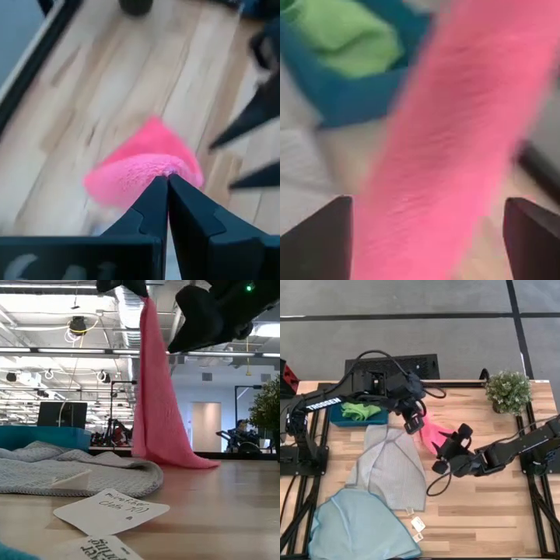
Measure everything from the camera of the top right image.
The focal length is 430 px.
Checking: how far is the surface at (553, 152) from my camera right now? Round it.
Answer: 225 centimetres.
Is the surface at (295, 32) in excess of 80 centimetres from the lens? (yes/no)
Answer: No.
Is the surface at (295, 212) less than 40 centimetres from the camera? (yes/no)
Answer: Yes.
